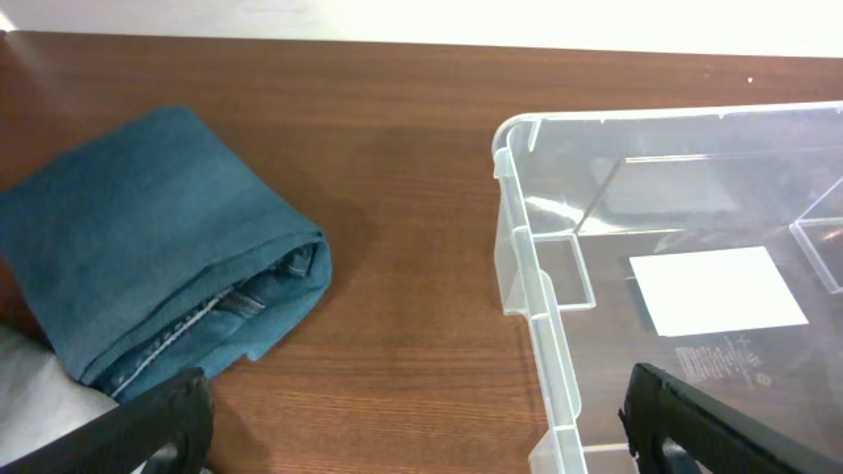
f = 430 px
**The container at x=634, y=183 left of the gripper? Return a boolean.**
False

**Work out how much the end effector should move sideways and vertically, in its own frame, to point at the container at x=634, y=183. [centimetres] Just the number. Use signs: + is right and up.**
[16.6, -3.6]

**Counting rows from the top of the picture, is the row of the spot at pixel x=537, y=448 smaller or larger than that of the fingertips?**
Larger

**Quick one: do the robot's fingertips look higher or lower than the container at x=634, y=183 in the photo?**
Lower

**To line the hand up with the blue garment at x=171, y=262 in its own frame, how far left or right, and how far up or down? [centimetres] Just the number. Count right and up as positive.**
[-17.9, -7.8]

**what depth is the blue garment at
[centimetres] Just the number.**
30.5

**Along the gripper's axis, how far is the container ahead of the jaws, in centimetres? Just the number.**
24.7

